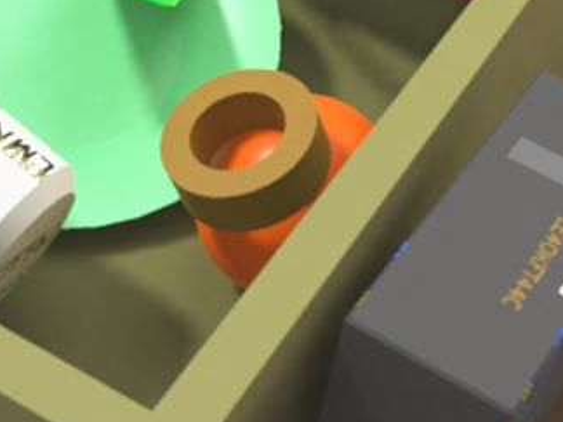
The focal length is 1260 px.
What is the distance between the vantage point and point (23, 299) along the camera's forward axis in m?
0.45

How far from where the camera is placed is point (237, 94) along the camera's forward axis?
0.41m

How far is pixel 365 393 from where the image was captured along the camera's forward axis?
263 mm

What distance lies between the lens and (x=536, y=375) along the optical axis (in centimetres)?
24.8
